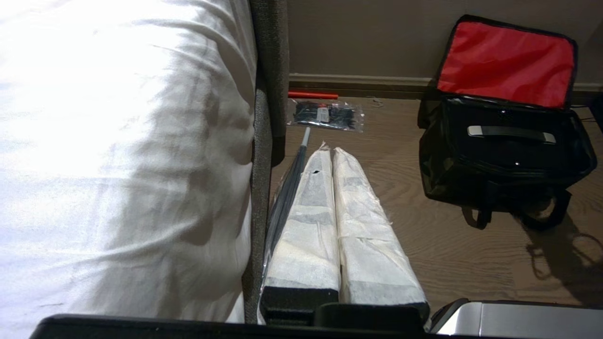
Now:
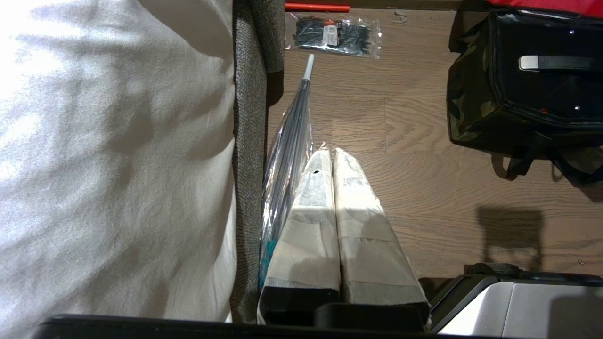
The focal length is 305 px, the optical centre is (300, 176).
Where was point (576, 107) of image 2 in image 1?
[517, 163]
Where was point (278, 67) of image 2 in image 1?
[281, 133]
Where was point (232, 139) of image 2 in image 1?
[250, 163]
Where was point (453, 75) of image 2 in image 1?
[422, 144]
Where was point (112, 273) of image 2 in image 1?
[197, 178]
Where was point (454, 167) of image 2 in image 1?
[431, 217]
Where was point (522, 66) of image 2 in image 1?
[470, 133]
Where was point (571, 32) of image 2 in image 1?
[503, 111]
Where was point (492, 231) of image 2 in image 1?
[471, 274]
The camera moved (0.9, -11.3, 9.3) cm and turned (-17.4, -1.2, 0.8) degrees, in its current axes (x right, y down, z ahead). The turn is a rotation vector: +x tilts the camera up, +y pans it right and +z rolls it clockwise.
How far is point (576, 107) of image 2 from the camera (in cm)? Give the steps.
Same point in image 1: (517, 163)
Lens distortion: small
Without the rotation = (517, 163) rotated by (17.4, 1.2, -0.8) degrees = (540, 61)
Parallax in y = 61 - 107 = -46 px
Pixels from centre = 61 - 176 = -115 px
Depth = (focal length * move down - pixels from centre * move ahead) / parallax = (305 * (-11.3) - (-115) * 9.3) / (-46) = (-3446.5 - (-1069.5)) / (-46) = -2377 / (-46) = 51.7 cm
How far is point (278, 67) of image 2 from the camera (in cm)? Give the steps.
Same point in image 1: (281, 133)
Lens distortion: small
Without the rotation = (281, 133) rotated by (17.4, 1.2, -0.8) degrees = (285, 31)
Parallax in y = 31 - 67 = -36 px
Pixels from centre = 31 - 176 = -145 px
Depth = (focal length * move down - pixels from centre * move ahead) / parallax = (305 * (-11.3) - (-145) * 9.3) / (-36) = (-3446.5 - (-1348.5)) / (-36) = -2098 / (-36) = 58.3 cm
